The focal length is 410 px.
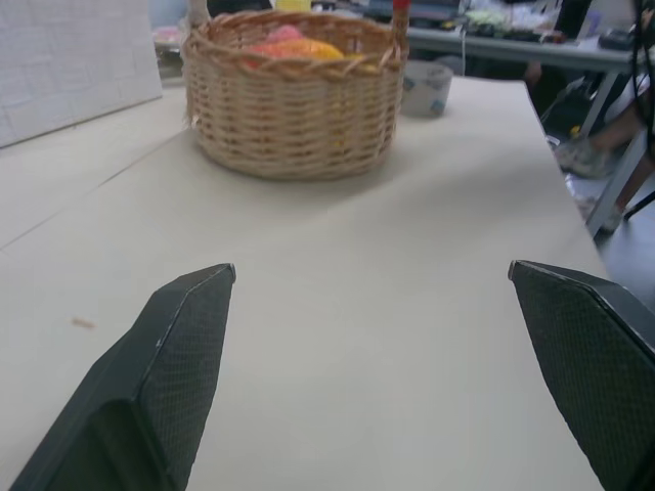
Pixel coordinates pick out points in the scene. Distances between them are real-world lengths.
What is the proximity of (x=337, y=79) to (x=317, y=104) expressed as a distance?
0.023 metres

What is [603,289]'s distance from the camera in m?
0.074

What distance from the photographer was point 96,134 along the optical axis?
406mm

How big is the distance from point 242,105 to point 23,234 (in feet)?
0.580

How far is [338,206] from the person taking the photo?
316 millimetres

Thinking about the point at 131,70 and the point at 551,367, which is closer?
the point at 551,367

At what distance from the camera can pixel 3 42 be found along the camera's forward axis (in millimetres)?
358

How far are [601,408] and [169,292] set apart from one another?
8.0cm

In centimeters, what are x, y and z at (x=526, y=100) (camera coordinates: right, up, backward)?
(30.2, 22.3, -60.7)

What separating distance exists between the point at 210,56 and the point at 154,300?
0.291m

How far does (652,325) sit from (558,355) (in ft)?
0.068

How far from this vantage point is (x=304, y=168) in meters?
0.337

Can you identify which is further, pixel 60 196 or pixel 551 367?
pixel 60 196

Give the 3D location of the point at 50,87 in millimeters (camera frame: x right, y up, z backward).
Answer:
(-278, 161, -400)

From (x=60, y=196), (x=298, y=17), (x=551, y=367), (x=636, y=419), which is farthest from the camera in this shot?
(x=298, y=17)

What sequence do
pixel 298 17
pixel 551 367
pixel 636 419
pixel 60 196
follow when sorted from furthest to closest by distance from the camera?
pixel 298 17
pixel 60 196
pixel 551 367
pixel 636 419

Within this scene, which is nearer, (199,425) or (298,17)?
(199,425)

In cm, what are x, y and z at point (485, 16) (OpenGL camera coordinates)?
(44.5, 65.1, -112.4)

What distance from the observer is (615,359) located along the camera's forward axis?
0.066m

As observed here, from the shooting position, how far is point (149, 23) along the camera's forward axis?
1.530 feet

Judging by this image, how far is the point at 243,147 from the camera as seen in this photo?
331mm

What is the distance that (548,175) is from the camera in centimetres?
40.1

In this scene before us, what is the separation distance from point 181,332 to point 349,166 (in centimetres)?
29.6
